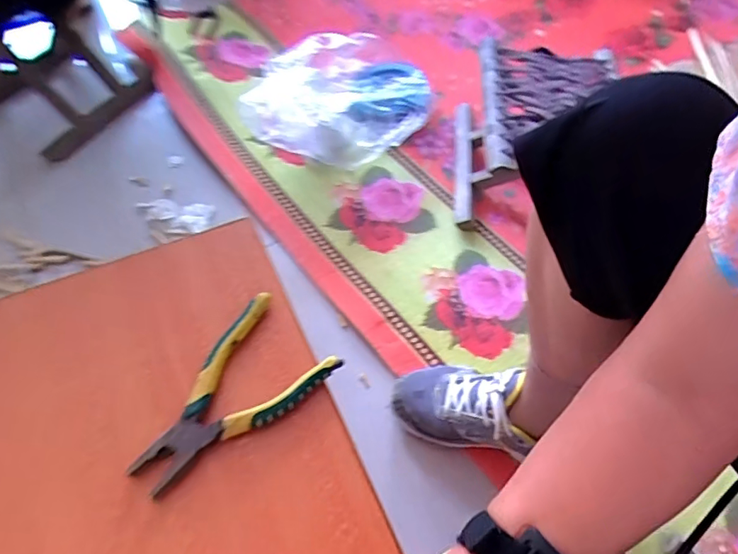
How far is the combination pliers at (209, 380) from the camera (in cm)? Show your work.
Edges: (127, 474), (343, 360)
True size across the view ~ 20.8 cm
Size in pixels = sqrt((343 - 127)**2 + (474 - 360)**2) = 244 px
Focal length ~ 520 px
Distance = focal length * true size / size in pixels = 520 * 20.8 / 244 = 44.3 cm
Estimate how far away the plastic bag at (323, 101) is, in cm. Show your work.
Edges: (238, 101), (432, 101)
True size across the view ~ 33.0 cm
Size in pixels = 432 - 238 = 194 px
Distance = focal length * true size / size in pixels = 520 * 33.0 / 194 = 88.5 cm
